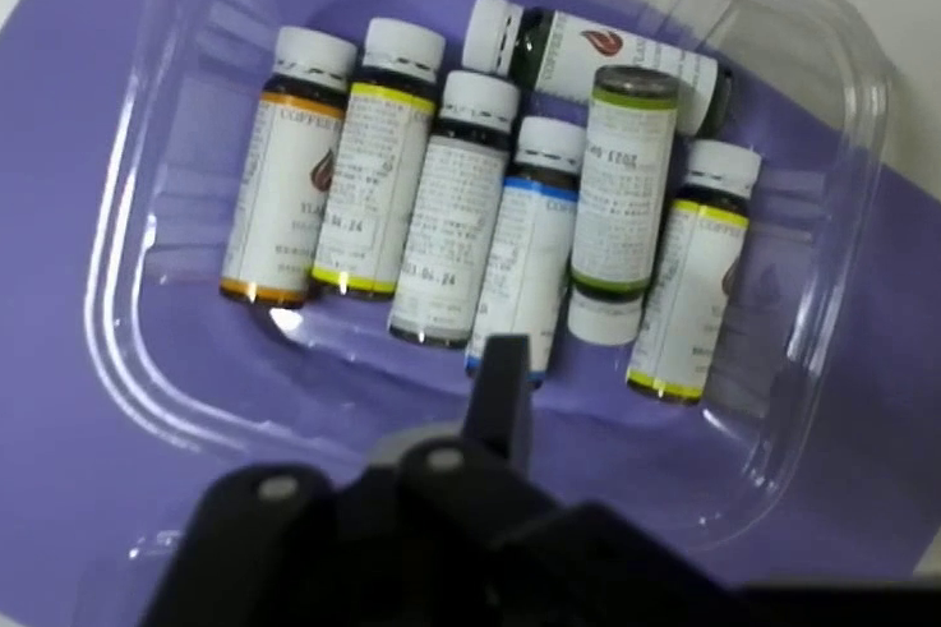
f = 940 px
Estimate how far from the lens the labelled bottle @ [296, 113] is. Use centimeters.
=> 26.0
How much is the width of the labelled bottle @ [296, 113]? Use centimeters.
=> 2.4
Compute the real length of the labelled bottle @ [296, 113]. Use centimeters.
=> 7.7
